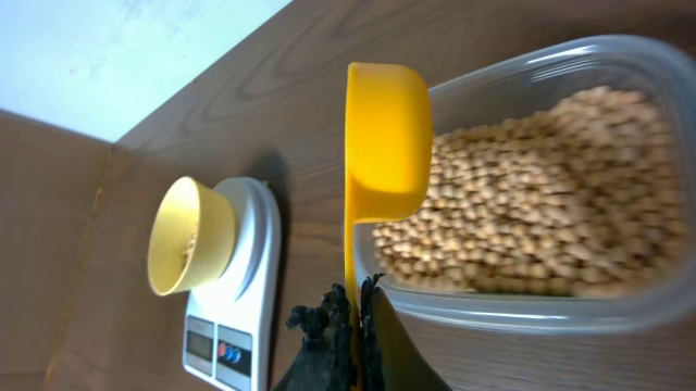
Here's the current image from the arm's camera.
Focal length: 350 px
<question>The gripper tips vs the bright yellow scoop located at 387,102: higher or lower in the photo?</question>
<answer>Lower.</answer>
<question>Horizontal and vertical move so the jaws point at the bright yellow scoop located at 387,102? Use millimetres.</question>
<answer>right: 14 and up: 51</answer>
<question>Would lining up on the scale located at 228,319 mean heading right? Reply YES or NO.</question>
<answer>NO.</answer>
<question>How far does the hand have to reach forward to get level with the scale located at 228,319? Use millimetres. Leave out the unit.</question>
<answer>199</answer>
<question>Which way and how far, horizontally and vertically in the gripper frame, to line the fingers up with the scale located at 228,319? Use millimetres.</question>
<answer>left: 119 and down: 194</answer>
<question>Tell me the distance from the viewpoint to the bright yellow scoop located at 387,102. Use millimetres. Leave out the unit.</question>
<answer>114</answer>
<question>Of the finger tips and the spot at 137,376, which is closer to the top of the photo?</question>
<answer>The finger tips.</answer>
